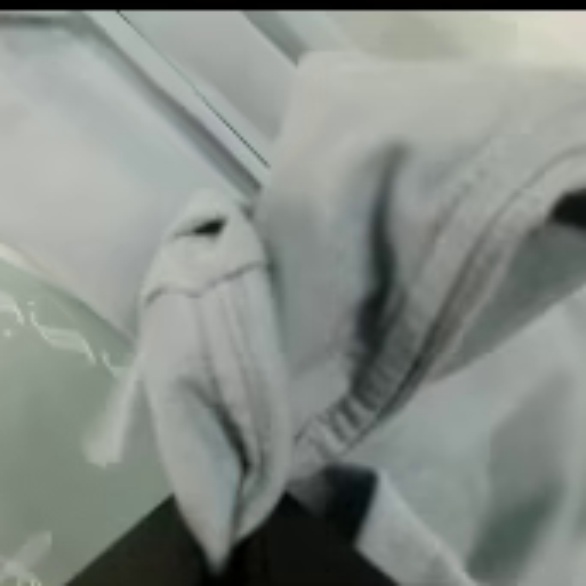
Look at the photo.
<question>Calculate the distance from point (556, 53) to point (440, 39).
A: 0.017 meters
B: 0.037 meters
C: 0.077 meters
D: 0.008 meters</question>
<answer>B</answer>
<question>Along the viewing direction, how far away is point (481, 49)?
A: 1.052 meters
B: 0.532 meters
C: 0.136 meters
D: 0.269 meters</question>
<answer>D</answer>
<question>Where along the depth axis is point (532, 35), counting from the camera?
A: 0.133 meters
B: 0.266 meters</question>
<answer>B</answer>
<question>How far from the camera would you say point (512, 49) is?
A: 0.268 meters
B: 0.428 meters
C: 0.167 meters
D: 0.685 meters</question>
<answer>A</answer>
